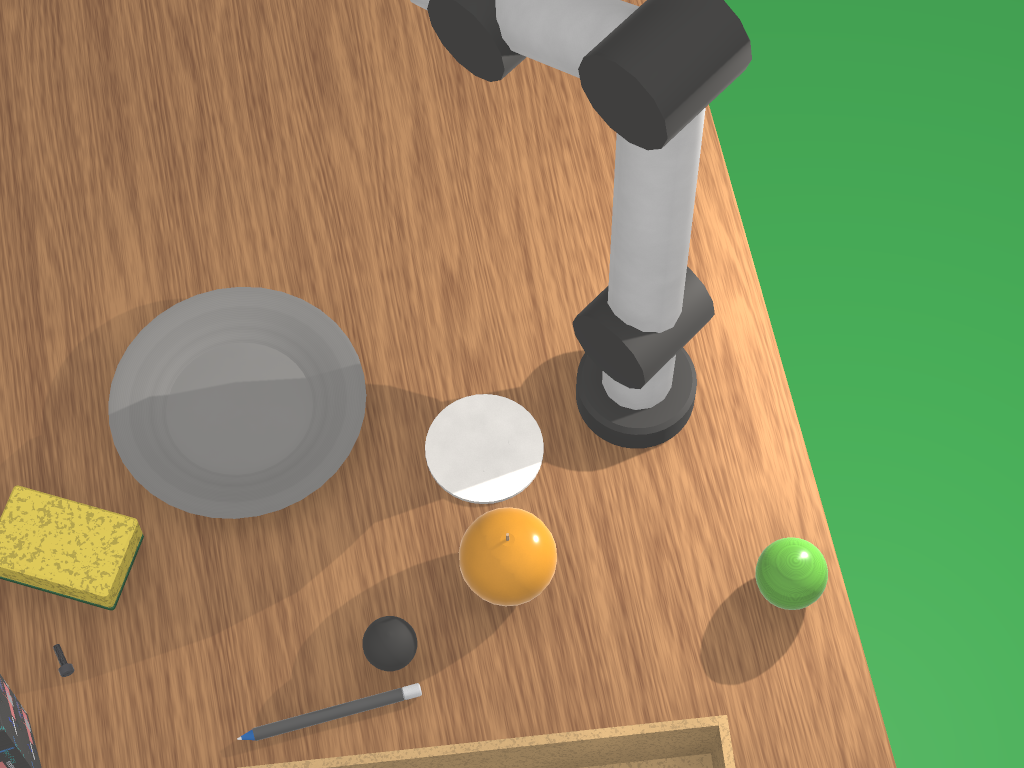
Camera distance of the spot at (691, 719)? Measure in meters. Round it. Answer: 1.6 metres or so.
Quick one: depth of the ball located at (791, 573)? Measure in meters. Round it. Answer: Roughly 1.7 metres.
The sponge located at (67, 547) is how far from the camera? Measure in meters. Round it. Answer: Close to 1.7 metres.
